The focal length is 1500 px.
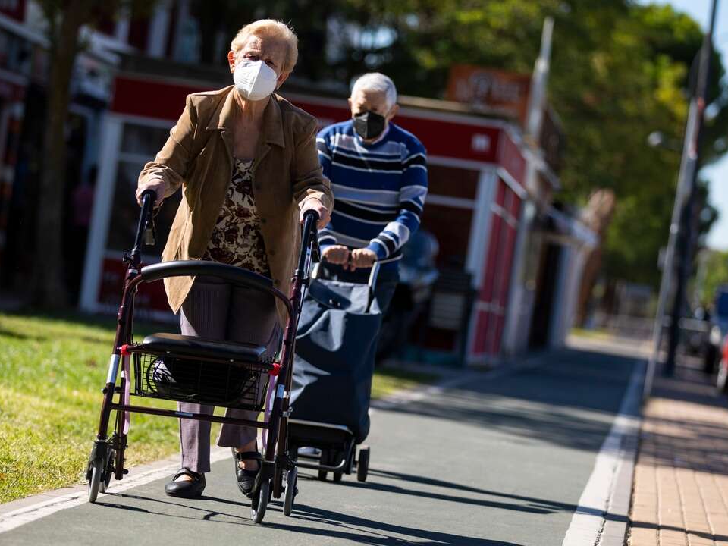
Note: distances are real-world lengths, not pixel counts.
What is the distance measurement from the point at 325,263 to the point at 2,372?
3.70m

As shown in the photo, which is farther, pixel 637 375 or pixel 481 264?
pixel 637 375

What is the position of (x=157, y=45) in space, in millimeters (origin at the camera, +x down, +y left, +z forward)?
(-4755, 4327, 31329)

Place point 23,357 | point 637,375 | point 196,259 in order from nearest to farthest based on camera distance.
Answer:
point 196,259 < point 23,357 < point 637,375

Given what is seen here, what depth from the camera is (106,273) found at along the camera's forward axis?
71.4 feet

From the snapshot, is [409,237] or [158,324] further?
[158,324]

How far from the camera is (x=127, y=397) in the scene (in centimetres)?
597

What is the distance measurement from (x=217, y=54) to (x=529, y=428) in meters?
19.9

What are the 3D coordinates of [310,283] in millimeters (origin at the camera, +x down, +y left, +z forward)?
(53, 256, 7167)

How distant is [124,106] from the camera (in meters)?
22.0

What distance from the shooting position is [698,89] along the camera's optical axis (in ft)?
78.7

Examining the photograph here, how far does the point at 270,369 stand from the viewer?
5675 mm

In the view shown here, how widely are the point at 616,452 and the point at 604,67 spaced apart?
31021 millimetres

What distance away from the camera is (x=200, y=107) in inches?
242

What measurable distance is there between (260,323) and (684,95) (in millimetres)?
60751

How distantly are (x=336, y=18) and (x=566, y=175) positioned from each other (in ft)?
54.2

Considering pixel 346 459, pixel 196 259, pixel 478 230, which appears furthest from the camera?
pixel 478 230

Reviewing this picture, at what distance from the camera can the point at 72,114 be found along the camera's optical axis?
26013 millimetres

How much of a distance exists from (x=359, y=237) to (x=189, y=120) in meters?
1.69

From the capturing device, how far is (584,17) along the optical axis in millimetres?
30688

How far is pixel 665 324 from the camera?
133ft

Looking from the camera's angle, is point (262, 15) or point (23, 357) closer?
point (23, 357)

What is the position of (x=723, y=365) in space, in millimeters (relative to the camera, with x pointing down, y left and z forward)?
(1540, -6013, 25037)
